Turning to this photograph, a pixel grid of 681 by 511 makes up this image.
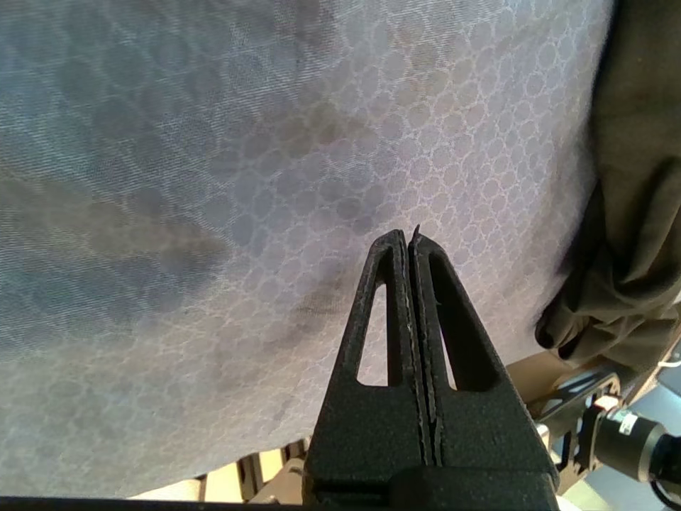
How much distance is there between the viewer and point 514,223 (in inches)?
6.99

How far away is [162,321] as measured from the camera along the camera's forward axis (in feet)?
0.346

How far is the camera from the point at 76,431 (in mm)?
121

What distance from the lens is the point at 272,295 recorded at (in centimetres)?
12.1

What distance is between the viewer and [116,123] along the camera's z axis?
0.082m

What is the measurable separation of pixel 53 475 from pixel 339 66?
133 mm

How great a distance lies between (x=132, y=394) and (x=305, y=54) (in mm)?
92

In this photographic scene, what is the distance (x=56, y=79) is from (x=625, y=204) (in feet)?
0.697

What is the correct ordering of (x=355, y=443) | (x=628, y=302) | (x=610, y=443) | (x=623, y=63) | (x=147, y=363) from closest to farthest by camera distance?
(x=355, y=443) < (x=147, y=363) < (x=623, y=63) < (x=628, y=302) < (x=610, y=443)

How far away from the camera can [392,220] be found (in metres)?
0.135

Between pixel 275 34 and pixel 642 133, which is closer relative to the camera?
pixel 275 34

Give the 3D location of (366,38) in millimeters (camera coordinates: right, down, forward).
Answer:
(5, -45, 95)

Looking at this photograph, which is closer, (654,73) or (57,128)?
(57,128)

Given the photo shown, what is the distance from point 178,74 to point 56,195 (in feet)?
0.100

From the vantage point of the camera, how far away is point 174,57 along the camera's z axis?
0.262 ft

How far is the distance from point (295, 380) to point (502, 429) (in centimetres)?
9.3

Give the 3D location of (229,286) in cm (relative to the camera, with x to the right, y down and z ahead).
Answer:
(-2.6, 0.7, 11.0)

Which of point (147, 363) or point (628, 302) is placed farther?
point (628, 302)

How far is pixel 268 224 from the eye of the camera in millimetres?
108

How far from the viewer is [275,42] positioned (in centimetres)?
8.6

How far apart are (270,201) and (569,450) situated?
1.951ft

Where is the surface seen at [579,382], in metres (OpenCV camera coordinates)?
(0.307, 0.164, 0.570)

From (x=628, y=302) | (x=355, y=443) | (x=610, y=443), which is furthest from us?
(x=610, y=443)
